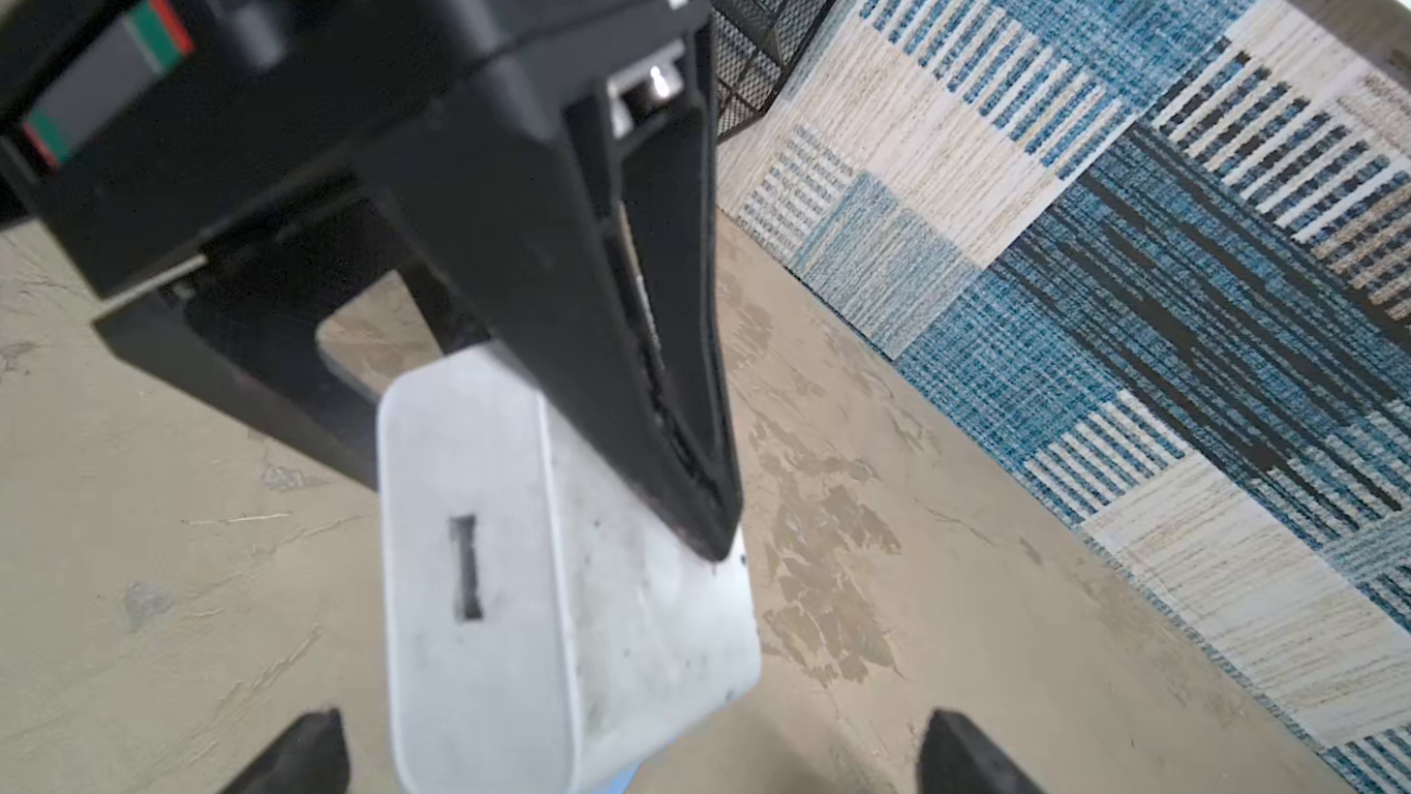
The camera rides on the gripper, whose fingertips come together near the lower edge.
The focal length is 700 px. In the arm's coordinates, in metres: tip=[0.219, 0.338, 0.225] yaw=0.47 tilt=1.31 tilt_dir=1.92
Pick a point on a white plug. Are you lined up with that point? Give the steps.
White plug: pixel (565, 614)
Going straight down, the gripper lands at: (637, 767)
Gap right in the picture: about -0.018 m
Gap up in the picture: about 0.009 m
Picture right, in the arm's axes = (cos(yaw), sin(yaw)) = (cos(0.47), sin(0.47)) = (0.892, 0.453)
Picture up, in the arm's axes = (-sin(yaw), cos(yaw)) = (-0.453, 0.892)
Move = gap right * picture right + gap up * picture up = -0.018 * (0.892, 0.453) + 0.009 * (-0.453, 0.892) = (-0.020, 0.000) m
Target = tip + move = (0.219, 0.338) + (-0.020, 0.000) = (0.199, 0.338) m
Length of the move = sqrt((-0.020)^2 + 0.000^2) = 0.02000 m
Lined up (within 0.02 m)? 0.02000 >= 0.02, so no
